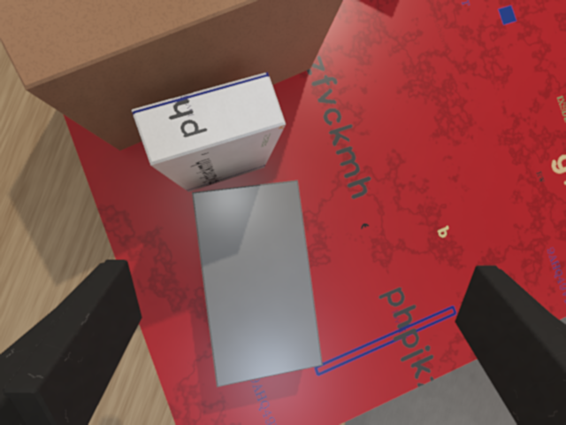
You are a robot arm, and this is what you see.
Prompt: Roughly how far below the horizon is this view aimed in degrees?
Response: 81 degrees

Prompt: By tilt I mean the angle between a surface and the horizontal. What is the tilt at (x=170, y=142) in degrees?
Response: 0 degrees

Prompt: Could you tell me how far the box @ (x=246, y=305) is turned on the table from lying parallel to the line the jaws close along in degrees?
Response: 81 degrees

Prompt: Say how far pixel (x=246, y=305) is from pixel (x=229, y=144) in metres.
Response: 0.083m

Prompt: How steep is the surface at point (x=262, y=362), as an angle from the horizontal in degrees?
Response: 0 degrees

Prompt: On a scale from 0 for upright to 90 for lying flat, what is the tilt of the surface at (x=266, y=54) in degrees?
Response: 0 degrees

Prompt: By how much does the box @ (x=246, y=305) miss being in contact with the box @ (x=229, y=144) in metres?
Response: 0.005m

